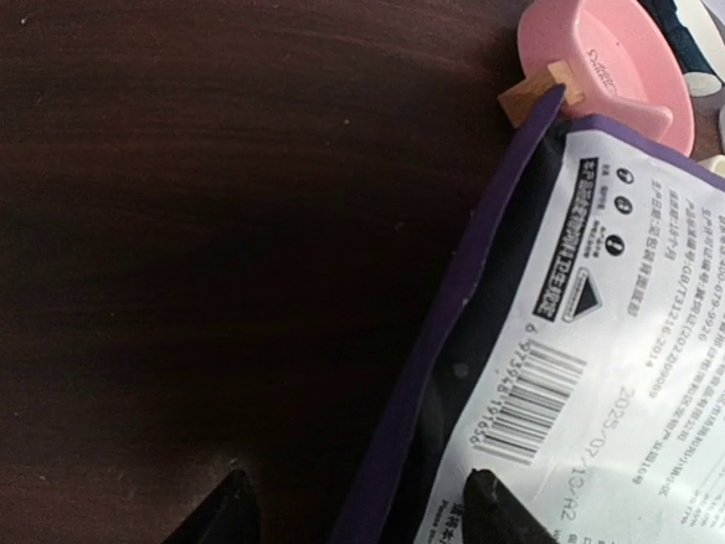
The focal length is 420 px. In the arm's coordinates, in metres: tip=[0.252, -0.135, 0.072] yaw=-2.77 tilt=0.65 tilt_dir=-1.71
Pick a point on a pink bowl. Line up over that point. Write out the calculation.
Pink bowl: pixel (577, 34)
Where the gripper would land: (302, 434)
Gap right in the picture ≈ 0.105 m
Gap up in the picture ≈ 0.170 m
Picture right, in the arm's axes = (cos(yaw), sin(yaw)) = (cos(-2.77), sin(-2.77)) = (-0.932, -0.363)
Picture up, in the arm's axes = (-sin(yaw), cos(yaw)) = (0.363, -0.932)
Move = gap right × picture right + gap up × picture up = 0.105 × (-0.932, -0.363) + 0.170 × (0.363, -0.932) = (-0.036, -0.197) m
New position = tip + move = (0.252, -0.135) + (-0.036, -0.197) = (0.216, -0.332) m
Length of the move = √((-0.036)² + (-0.197)²) = 0.200 m
Lined up to begin with (within 0.02 m)? 0.200 ≥ 0.02, so no
